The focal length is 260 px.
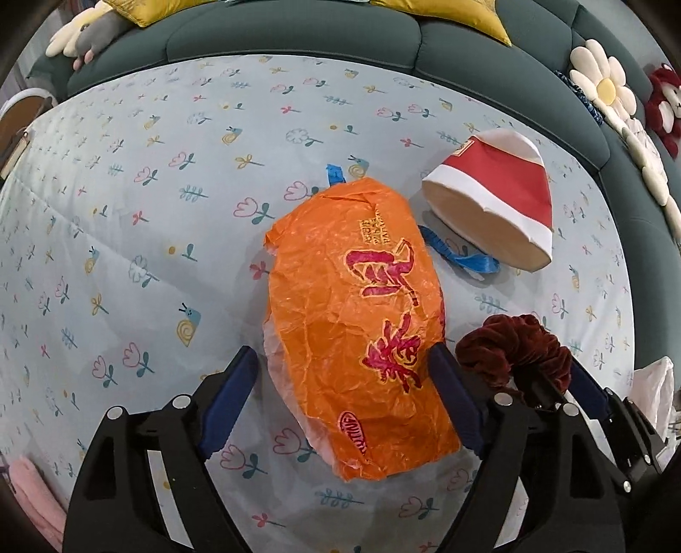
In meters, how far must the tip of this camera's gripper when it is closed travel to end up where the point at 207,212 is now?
0.107

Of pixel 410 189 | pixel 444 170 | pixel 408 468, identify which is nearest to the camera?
pixel 408 468

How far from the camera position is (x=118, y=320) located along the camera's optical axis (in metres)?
0.110

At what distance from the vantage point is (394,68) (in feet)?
1.535

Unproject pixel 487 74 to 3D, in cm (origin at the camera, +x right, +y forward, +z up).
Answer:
(35.1, 41.6, 48.7)

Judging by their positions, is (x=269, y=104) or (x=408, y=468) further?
(x=269, y=104)

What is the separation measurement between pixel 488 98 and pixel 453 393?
0.692 metres

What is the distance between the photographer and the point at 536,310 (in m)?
0.140

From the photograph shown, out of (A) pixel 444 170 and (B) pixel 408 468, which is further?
(A) pixel 444 170

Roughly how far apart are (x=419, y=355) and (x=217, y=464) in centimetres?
11.2

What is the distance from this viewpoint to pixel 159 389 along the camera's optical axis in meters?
0.103

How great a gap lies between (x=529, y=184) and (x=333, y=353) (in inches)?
6.14

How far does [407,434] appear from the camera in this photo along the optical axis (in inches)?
3.54

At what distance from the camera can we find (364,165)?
0.526ft

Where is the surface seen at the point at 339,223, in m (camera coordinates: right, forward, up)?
(-0.001, 0.109, 0.022)

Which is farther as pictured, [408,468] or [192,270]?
[192,270]

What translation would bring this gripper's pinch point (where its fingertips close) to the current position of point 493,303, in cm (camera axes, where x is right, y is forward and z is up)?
(9.2, 0.8, 1.8)

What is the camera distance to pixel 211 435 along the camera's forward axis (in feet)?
0.204

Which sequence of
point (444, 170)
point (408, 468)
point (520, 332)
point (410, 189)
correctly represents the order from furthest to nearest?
point (410, 189), point (444, 170), point (520, 332), point (408, 468)

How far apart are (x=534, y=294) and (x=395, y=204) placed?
4.64 inches

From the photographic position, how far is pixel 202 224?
0.135 m

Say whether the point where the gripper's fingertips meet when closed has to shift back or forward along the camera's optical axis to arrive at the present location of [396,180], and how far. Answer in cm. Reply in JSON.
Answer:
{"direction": "forward", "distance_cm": 2.8}

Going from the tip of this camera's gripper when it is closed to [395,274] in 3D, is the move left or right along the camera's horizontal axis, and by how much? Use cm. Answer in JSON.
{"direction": "right", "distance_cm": 2.2}

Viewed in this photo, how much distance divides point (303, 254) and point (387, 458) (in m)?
0.091

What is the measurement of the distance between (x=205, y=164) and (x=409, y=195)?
137 millimetres

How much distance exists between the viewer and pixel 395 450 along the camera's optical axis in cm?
8.9

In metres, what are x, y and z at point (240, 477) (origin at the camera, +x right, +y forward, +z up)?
(-0.050, 0.094, -0.100)
